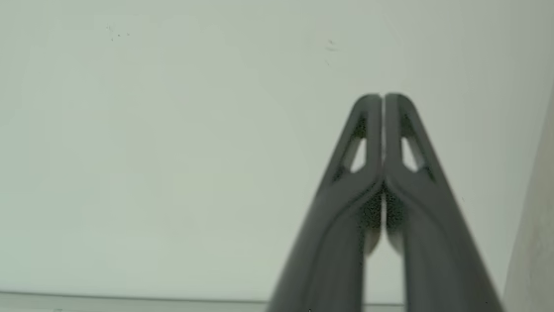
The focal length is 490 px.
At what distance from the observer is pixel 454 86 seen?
640 mm

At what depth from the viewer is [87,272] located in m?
1.031

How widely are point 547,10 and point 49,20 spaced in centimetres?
66.2

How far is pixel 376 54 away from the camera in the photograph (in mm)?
630

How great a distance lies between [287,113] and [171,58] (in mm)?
179

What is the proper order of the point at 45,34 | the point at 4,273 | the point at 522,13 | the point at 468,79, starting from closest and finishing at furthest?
the point at 522,13
the point at 468,79
the point at 45,34
the point at 4,273

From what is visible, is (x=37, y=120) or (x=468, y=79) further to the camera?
(x=37, y=120)

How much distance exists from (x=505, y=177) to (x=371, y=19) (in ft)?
1.169

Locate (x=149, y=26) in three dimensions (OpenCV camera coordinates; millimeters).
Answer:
(-170, -176, 676)

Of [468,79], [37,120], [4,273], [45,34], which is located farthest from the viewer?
[4,273]

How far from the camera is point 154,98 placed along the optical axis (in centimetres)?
76.1

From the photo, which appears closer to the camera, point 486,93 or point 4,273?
point 486,93

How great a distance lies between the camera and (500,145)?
69.4cm

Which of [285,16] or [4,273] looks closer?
[285,16]

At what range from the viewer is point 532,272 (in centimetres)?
43.0

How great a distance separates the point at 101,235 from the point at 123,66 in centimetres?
36.8

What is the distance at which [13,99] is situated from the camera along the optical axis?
80.8cm

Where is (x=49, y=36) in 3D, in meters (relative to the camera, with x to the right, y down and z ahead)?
(-0.313, -0.170, 0.723)

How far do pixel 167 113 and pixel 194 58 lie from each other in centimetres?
11.7

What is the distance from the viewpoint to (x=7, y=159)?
0.868 m

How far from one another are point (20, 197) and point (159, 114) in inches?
12.20

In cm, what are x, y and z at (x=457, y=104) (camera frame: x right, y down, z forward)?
(25.6, -7.1, 65.8)

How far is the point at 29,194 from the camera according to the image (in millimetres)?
909
